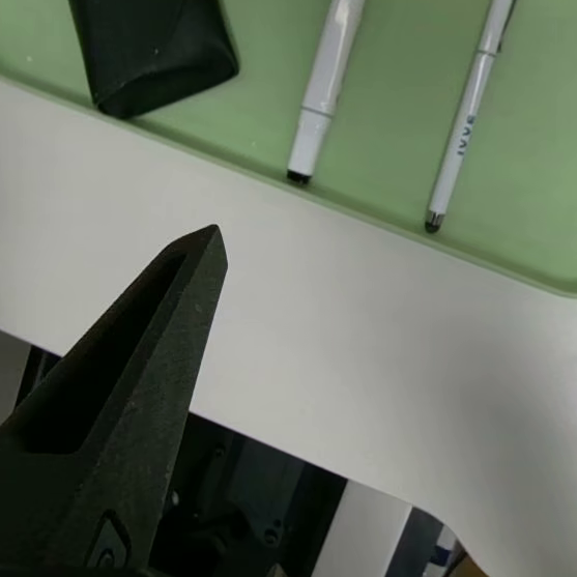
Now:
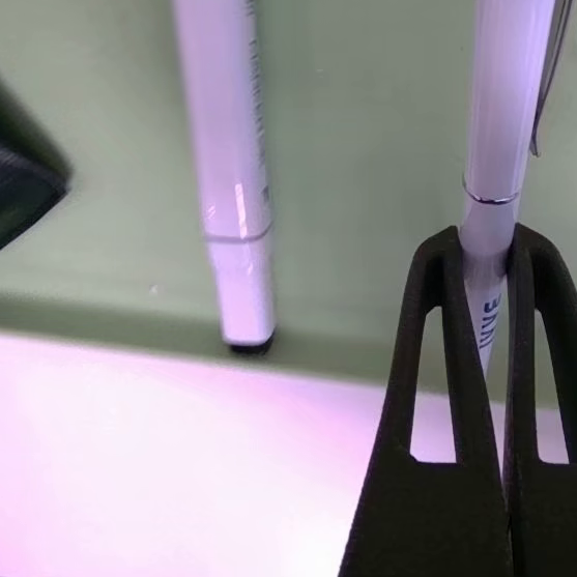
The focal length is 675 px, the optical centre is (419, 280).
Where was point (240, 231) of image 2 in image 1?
[322, 108]
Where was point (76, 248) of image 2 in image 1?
[222, 108]
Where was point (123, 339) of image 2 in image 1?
[226, 163]
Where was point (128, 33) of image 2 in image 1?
[300, 9]
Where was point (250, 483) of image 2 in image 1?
[255, 288]
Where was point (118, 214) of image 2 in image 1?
[254, 95]
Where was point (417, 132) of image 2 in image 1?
[418, 87]
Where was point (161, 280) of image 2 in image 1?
[260, 136]
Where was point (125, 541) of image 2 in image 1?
hidden
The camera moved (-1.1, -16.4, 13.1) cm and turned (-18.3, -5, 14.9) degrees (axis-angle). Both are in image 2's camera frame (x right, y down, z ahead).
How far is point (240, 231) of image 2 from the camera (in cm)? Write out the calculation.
Same point in image 1: (322, 108)
Lens distortion: small
Corrected for the turn = (322, 108) rotated by (18.3, 5, -14.9) degrees = (296, -116)
Shift in y = -116 − 231 = -347 px
Pixels from centre = -116 − 280 = -396 px
Depth = (focal length × move down − pixels from centre × move ahead) ÷ shift = (675 × (-16.4) − (-396) × 13.1) ÷ (-347) = (-11070 − (-5187.6)) ÷ (-347) = -5882.4 ÷ (-347) = 17.0 cm
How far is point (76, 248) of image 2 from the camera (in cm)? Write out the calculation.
Same point in image 1: (222, 108)
Lens distortion: small
Corrected for the turn = (222, 108) rotated by (18.3, 5, -14.9) degrees = (192, -81)
Shift in y = -81 − 248 = -329 px
Pixels from centre = -81 − 280 = -361 px
Depth = (focal length × move down − pixels from centre × move ahead) ÷ shift = (675 × (-16.4) − (-361) × 13.1) ÷ (-329) = (-11070 − (-4729.1)) ÷ (-329) = -6340.9 ÷ (-329) = 19.3 cm
